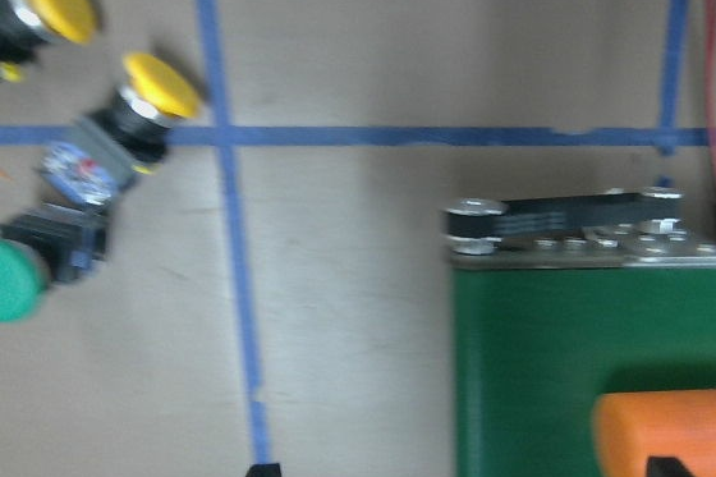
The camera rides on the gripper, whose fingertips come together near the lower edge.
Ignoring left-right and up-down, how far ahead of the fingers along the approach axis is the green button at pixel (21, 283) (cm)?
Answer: approx. 11.9 centimeters
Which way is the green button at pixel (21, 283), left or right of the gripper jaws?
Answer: left
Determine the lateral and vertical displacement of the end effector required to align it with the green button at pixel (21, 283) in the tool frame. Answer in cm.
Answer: 19.7 centimeters to the left, then 3.3 centimeters up
